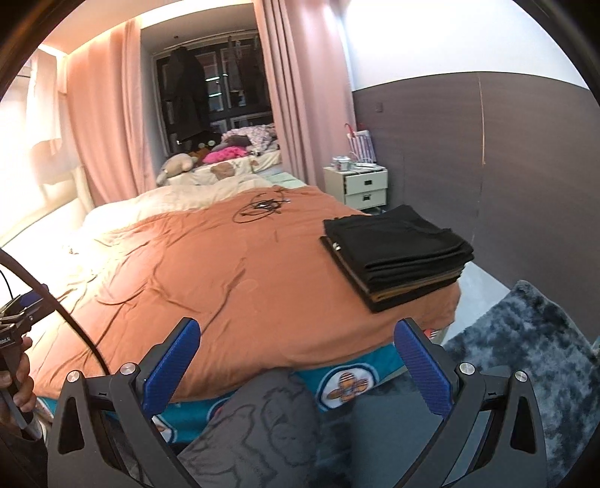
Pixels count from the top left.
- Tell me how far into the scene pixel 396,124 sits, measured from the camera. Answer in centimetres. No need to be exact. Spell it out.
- one hundred sixty centimetres
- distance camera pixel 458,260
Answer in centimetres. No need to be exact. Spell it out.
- forty-five centimetres
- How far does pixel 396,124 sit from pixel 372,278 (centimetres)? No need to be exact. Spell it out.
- one hundred seventy-five centimetres
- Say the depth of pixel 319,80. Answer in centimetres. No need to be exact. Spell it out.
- one hundred eighty-two centimetres
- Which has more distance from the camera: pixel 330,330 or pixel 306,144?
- pixel 306,144
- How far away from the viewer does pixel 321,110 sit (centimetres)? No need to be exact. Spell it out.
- one hundred ninety-five centimetres
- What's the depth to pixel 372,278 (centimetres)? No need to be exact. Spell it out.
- forty-three centimetres
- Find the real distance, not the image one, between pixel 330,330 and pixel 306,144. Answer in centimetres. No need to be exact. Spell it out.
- one hundred ninety-six centimetres
